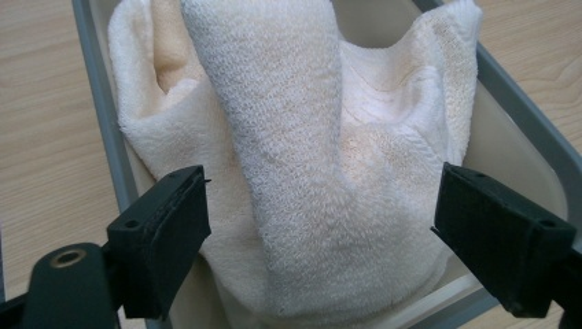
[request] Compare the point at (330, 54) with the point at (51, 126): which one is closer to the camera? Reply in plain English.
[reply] Between the point at (330, 54) and the point at (51, 126), the one more in the foreground is the point at (330, 54).
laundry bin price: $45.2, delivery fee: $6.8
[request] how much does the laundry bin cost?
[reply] the laundry bin costs $45.2.
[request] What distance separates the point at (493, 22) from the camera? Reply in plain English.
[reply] The camera is separated from the point at (493, 22) by 11.6 inches.
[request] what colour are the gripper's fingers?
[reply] black
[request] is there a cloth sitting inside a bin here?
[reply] yes, there is
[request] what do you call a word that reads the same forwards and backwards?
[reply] a palindrome
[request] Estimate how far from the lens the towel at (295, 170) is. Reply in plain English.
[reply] From the viewpoint of this photo, the towel at (295, 170) is 3.8 inches away.
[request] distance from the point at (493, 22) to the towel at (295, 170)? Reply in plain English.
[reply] The point at (493, 22) and the towel at (295, 170) sit about 12.4 inches from each other.
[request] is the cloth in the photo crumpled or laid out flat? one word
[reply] crumpled
